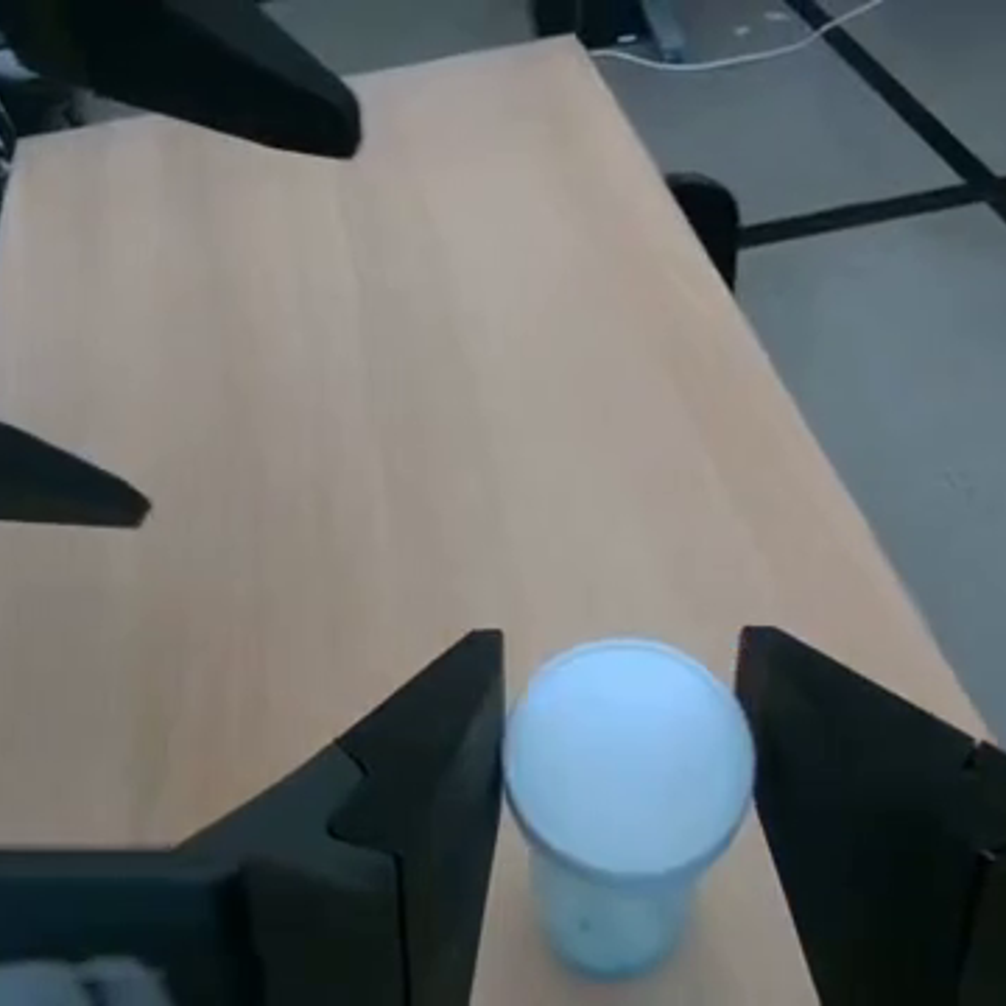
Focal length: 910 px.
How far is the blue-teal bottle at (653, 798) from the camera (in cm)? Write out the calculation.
Physical size ≈ 2.4 cm
Endpoints: (523, 834), (752, 772)
Size in the image = √((752 - 523)² + (834 - 772)²) = 237 px
Distance = focal length × physical size / size in the image = 910 × 2.4 / 237 = 9.2 cm
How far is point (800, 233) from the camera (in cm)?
183.6
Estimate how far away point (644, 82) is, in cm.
224.8
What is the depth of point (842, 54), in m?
2.259
